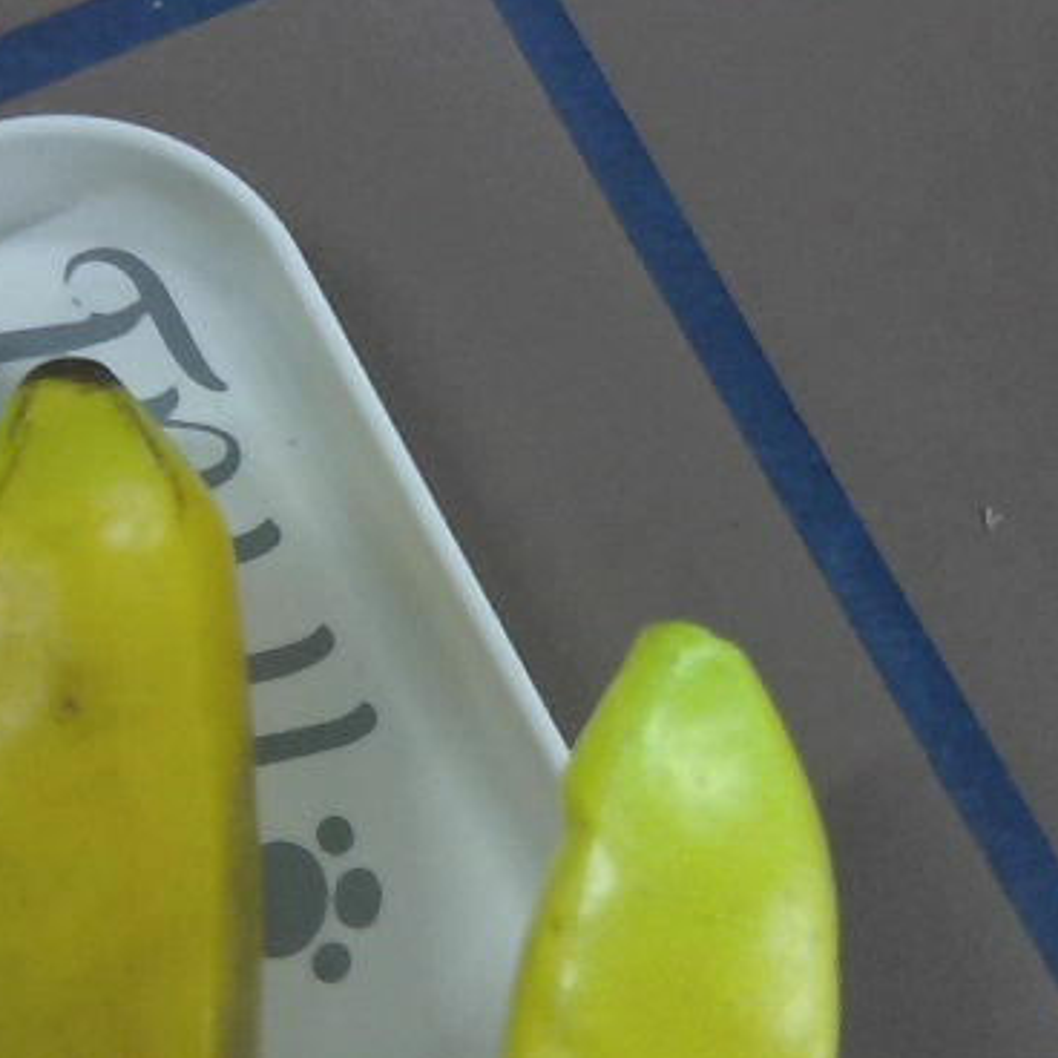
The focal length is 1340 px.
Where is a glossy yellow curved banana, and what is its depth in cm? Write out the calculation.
Position in the image: (677, 999)
Opposite edges: (550, 884), (832, 884)
Size in pixels = 832 - 550 = 282 px
Physical size ≈ 2.8 cm
Distance = focal length × physical size / size in pixels = 1340 × 2.8 / 282 = 13.3 cm
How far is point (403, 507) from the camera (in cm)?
18.1
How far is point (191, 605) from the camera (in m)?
0.152
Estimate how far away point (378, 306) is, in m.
0.196
